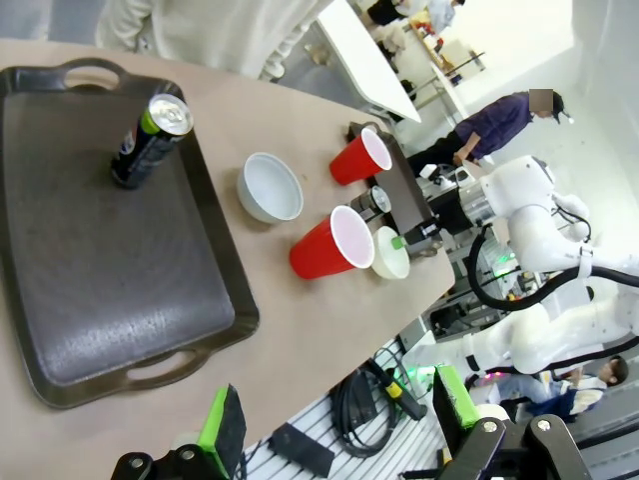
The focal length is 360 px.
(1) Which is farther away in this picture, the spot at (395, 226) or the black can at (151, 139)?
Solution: The spot at (395, 226)
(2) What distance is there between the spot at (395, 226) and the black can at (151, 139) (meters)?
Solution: About 0.65 metres
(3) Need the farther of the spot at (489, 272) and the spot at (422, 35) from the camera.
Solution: The spot at (422, 35)
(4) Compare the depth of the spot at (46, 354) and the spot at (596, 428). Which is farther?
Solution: The spot at (596, 428)
